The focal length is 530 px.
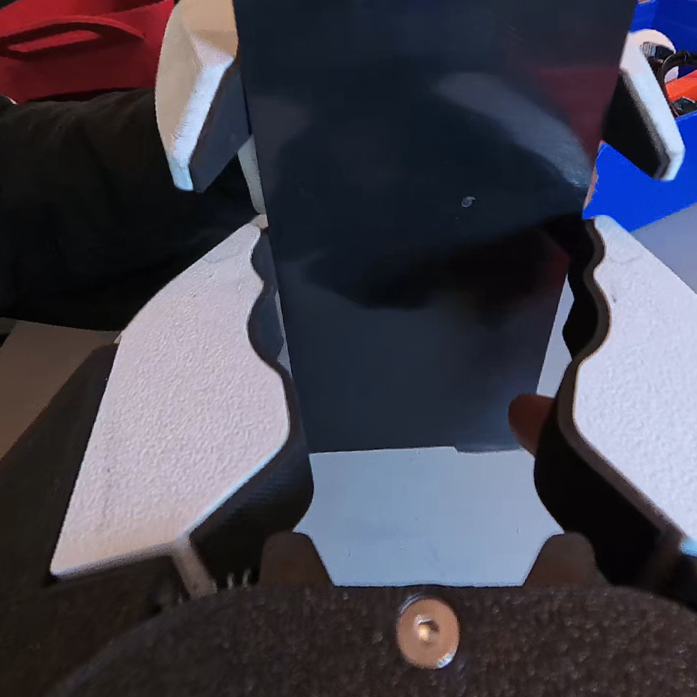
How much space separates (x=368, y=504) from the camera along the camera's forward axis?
0.917 feet

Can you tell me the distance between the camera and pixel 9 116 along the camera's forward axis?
0.326 meters

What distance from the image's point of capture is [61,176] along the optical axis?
0.313 meters

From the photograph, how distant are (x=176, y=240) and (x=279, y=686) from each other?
328 millimetres

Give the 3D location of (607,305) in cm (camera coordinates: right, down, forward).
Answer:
(4.7, -0.8, 9.0)

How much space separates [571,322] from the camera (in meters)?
0.101

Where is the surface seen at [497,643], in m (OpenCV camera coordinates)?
(0.014, 0.026, 0.053)

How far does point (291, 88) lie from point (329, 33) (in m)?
0.013

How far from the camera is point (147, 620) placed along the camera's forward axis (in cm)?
6.3

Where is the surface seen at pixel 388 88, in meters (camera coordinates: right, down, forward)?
(0.008, -0.049, 0.093)

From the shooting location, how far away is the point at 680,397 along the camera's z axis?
0.241 feet

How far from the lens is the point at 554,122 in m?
0.094

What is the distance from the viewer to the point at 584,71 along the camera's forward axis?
0.087 metres

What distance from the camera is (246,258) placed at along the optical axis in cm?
11.1
